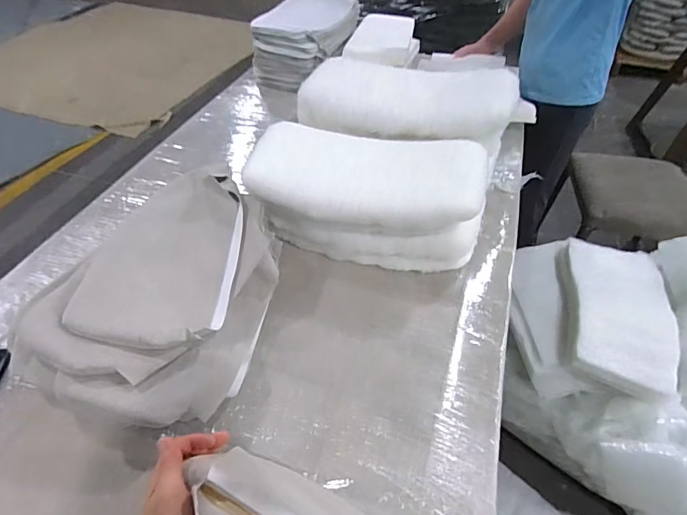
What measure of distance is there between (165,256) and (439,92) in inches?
25.11

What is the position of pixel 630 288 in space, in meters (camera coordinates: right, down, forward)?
(0.788, 0.086, 1.205)

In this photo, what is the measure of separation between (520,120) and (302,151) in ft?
2.541

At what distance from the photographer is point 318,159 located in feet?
2.762

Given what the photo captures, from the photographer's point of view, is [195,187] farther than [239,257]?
Yes

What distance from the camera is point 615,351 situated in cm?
113.9

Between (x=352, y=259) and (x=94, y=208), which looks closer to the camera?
(x=352, y=259)

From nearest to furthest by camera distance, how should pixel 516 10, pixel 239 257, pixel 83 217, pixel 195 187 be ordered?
pixel 239 257, pixel 195 187, pixel 83 217, pixel 516 10

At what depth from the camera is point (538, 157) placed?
149.8cm

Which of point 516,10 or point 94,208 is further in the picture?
point 516,10

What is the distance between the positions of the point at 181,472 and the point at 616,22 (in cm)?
149.3

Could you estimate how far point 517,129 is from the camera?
52.38 inches

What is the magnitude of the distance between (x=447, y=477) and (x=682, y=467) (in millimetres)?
811

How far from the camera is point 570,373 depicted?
114.5 centimetres

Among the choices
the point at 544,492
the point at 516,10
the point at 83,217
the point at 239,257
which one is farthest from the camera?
the point at 516,10

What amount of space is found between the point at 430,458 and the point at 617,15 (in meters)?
1.270

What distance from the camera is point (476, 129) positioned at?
2.855ft

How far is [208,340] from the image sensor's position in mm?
733

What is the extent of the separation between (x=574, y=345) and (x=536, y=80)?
32.26 inches

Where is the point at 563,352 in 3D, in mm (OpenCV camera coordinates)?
(586, 254, 1172)

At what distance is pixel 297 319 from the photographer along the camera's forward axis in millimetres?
846

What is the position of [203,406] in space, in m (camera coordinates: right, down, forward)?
(-0.208, 0.222, 0.653)

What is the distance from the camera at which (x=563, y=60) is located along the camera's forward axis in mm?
1304
